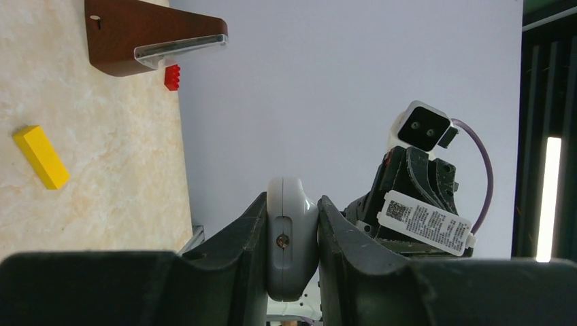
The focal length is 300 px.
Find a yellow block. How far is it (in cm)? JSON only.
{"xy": [30, 138], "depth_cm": 32.2}
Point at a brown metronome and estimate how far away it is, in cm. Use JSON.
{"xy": [143, 34], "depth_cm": 43.8}
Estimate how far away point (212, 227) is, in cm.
87.2
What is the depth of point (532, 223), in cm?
223.3
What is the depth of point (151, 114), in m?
0.618
